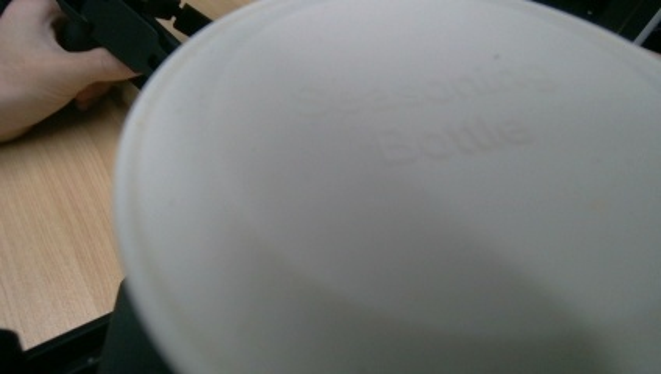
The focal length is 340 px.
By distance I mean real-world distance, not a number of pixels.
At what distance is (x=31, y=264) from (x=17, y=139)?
0.314 feet

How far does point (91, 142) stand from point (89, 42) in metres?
0.059

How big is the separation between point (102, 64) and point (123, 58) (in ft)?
0.042

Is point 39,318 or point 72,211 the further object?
point 72,211

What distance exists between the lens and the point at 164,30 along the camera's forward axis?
186mm

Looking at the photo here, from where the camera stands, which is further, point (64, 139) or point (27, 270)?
point (64, 139)

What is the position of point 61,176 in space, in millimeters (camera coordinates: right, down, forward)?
(-153, -6, 191)

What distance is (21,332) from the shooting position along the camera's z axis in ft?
0.462

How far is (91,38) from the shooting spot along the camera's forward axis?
182 millimetres

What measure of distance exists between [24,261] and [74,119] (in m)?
0.102

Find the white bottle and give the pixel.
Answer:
(404, 203)

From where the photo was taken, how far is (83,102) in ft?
0.708

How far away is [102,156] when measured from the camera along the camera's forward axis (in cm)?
20.2

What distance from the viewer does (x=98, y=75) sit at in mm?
183

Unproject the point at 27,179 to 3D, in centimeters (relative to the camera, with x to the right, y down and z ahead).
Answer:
(-17.0, -0.4, 18.9)

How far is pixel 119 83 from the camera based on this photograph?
244 mm

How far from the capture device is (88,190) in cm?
18.6
